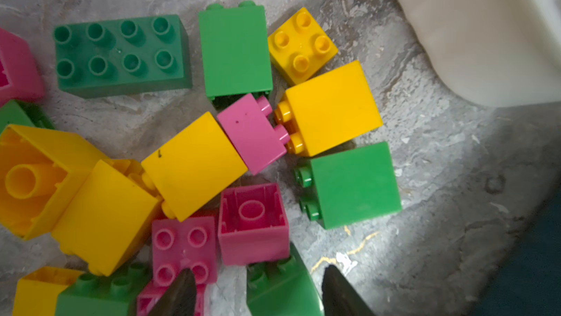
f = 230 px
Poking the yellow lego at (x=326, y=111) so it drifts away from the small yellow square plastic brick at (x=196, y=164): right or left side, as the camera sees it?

left

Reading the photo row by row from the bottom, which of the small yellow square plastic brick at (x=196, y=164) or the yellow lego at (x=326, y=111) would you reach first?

the small yellow square plastic brick

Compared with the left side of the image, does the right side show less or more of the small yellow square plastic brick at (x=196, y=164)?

less

